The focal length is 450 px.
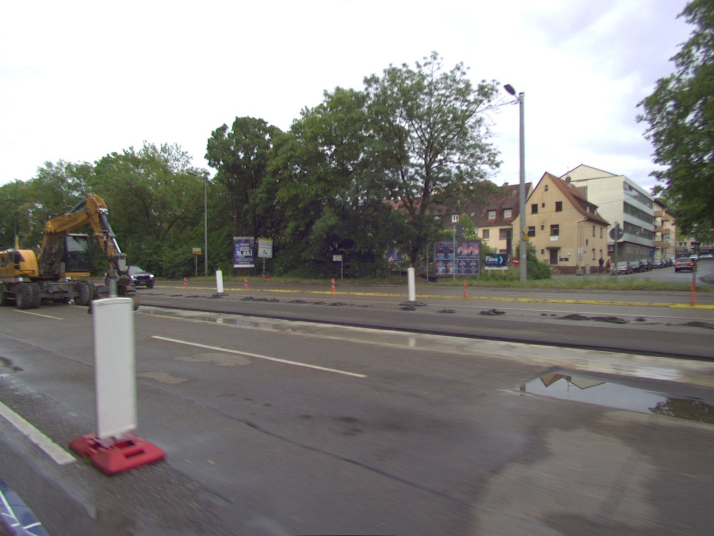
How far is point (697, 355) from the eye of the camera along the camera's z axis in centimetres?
696

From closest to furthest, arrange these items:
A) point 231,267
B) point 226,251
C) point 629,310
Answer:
point 629,310 < point 231,267 < point 226,251

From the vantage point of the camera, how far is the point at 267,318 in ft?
44.3

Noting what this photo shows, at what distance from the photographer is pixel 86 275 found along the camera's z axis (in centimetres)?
1957

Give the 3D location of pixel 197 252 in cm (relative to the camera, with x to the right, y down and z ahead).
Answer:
(-1564, -148, 4321)

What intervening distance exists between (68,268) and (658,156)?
3412 cm

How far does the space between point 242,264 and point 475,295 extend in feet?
79.9

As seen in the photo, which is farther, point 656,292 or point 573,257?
point 573,257

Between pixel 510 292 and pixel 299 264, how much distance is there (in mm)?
20613

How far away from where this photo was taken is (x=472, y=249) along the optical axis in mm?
33981

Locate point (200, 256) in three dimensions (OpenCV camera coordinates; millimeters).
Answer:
(-15449, -1090, 43466)

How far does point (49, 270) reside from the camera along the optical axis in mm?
19429

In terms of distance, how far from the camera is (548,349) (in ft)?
26.2

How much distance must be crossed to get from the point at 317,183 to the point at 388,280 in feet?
29.0

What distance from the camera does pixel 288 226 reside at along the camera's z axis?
40735 mm

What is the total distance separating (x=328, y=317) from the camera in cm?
1299

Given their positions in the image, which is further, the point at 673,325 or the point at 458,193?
the point at 458,193

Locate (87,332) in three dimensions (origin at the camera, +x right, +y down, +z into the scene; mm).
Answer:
(-6879, 1593, 11221)

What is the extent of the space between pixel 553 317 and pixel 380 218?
25.5 metres

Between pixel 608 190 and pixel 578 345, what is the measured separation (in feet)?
242

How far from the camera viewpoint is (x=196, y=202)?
58452 mm

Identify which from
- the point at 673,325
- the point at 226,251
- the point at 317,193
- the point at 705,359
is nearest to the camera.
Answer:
the point at 705,359

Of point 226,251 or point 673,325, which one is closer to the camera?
point 673,325
